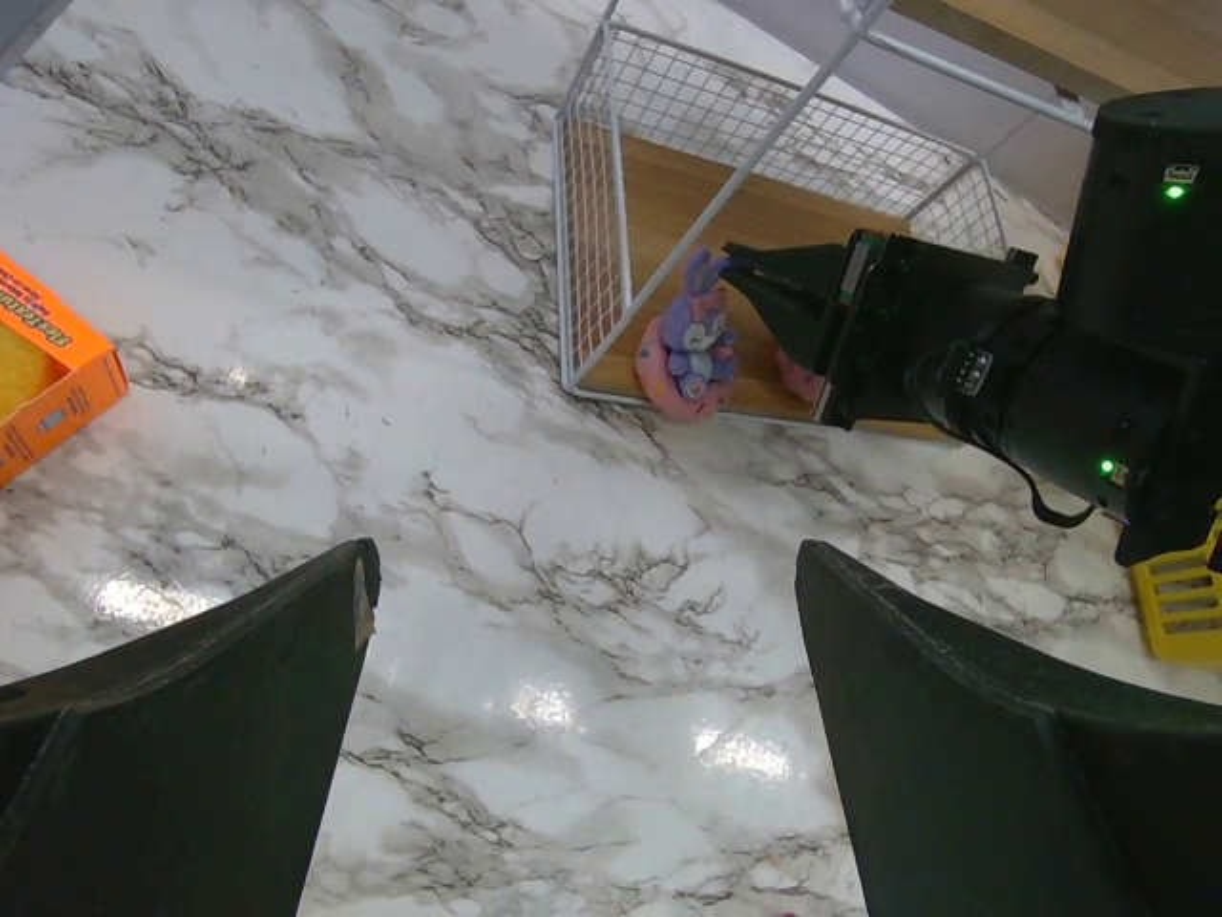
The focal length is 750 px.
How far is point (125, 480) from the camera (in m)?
0.310
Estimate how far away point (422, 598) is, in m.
0.344
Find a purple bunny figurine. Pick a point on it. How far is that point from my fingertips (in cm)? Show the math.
Where the fingertips would meet: pixel (584, 562), depth ~ 14.9 cm
Purple bunny figurine: pixel (697, 339), depth ~ 39.0 cm
Ahead = object depth - fingertip depth = 39.0 - 14.9 = 24.1 cm
Right of the fingertips ~ 4.9 cm
Down from the fingertips ~ -8.6 cm
Straight-line distance = sqrt(ahead**2 + right**2 + down**2) = sqrt(24.1**2 + 4.9**2 + (-8.6)**2) = 26.1 cm
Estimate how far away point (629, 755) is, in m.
0.358
